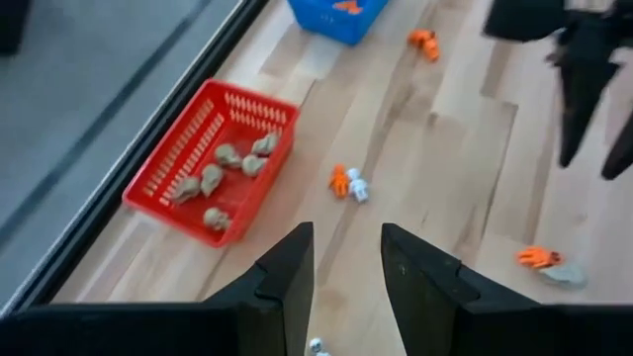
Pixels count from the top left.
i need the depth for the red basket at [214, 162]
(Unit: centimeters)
35.8 cm.
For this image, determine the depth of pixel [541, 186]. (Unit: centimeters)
31.6 cm.
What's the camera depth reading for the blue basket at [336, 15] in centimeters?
37.6 cm.
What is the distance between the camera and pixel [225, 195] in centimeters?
34.0 cm.
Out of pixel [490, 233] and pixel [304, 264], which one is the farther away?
Pixel [490, 233].
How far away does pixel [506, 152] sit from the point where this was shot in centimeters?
33.4 cm.
